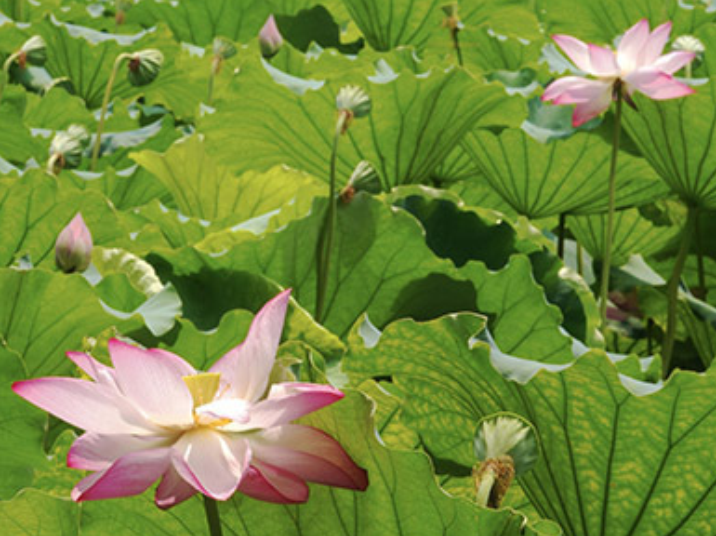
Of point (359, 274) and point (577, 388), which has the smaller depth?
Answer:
Point (577, 388)
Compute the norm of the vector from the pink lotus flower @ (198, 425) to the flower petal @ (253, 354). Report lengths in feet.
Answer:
0.2 feet
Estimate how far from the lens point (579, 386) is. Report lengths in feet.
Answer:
7.2 feet
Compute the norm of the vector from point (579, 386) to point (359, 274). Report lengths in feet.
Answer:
1.8 feet
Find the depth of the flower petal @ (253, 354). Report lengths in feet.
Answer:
6.4 feet
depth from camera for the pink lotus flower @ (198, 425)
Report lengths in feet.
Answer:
6.3 feet
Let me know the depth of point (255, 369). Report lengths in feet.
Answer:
6.4 feet
